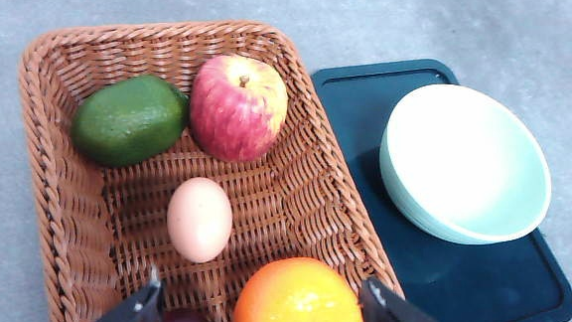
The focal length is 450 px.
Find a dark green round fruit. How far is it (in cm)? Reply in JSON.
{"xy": [136, 117], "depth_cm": 29.8}
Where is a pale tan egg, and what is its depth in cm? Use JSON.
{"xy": [200, 212], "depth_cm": 29.0}
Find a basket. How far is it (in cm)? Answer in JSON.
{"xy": [297, 205], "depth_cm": 33.9}
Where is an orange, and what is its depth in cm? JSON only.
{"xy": [297, 319], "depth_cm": 25.4}
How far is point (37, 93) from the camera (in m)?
0.28
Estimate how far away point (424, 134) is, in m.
0.40
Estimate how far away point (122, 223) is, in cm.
31.6
